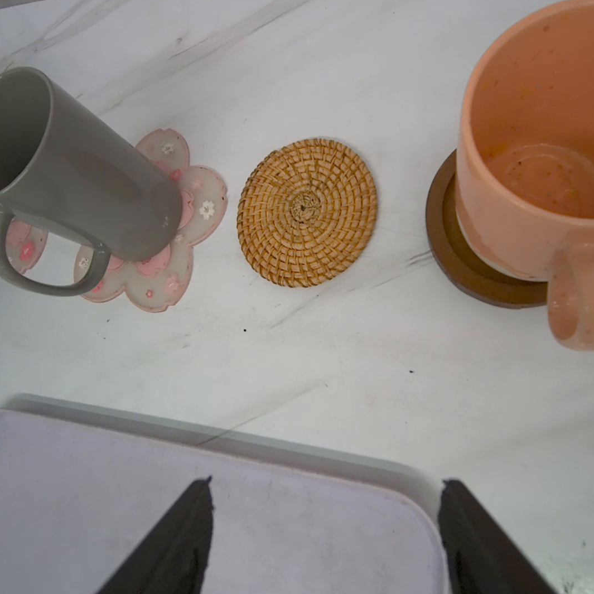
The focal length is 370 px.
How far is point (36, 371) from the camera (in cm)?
31.9
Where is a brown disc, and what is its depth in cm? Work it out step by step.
Pixel: (309, 201)
Edge pixels: (307, 139), (307, 286)
Size in pixels = 286 − 139 = 147 px
True size ≈ 10.5 cm
Depth = focal length × true size / size in pixels = 370 × 10.5 / 147 = 26.4 cm
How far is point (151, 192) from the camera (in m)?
0.274
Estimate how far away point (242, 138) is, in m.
0.307
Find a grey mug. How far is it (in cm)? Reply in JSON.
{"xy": [42, 164], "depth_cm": 20.1}
